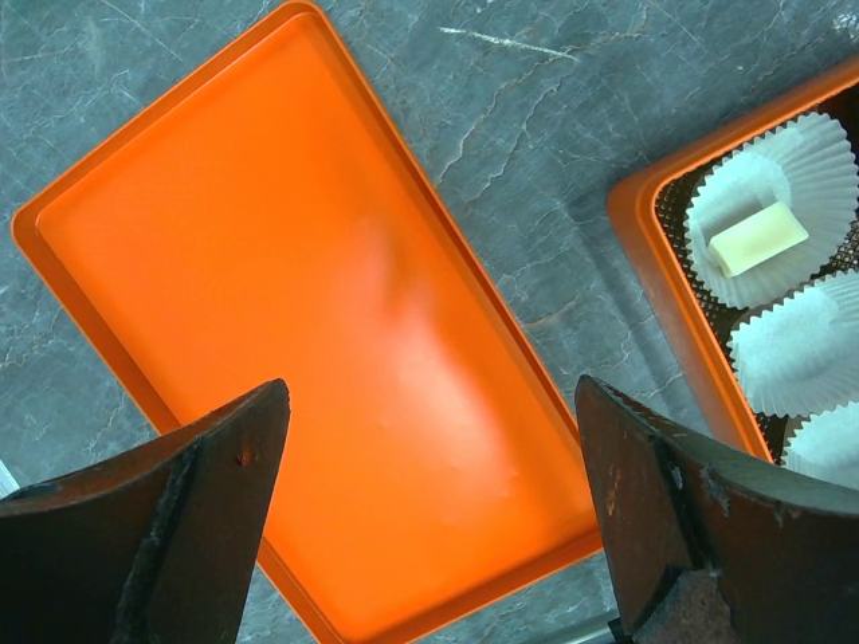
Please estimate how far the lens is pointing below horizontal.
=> 77 degrees
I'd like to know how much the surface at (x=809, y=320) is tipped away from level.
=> 21 degrees
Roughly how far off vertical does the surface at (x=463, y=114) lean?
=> 90 degrees
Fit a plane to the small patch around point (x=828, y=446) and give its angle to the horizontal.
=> 9 degrees
